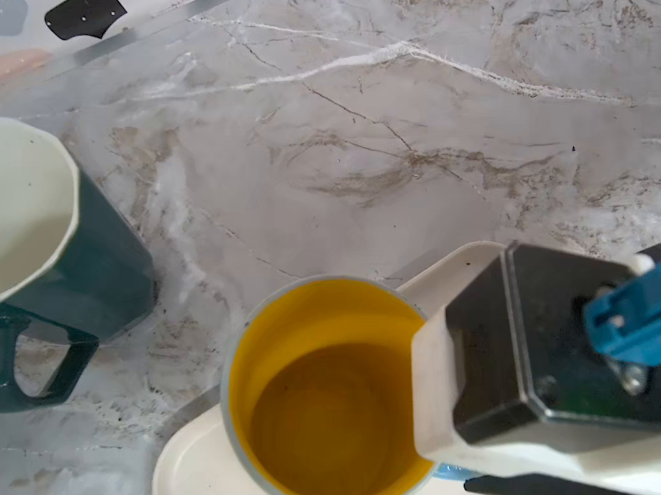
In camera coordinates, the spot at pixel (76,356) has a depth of 0.241 metres.
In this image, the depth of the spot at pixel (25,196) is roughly 0.243 metres.
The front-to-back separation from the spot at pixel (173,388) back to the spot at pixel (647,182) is 0.048 metres.
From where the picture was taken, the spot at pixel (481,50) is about 0.369 metres away.
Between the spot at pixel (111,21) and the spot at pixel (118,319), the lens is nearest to the spot at pixel (118,319).
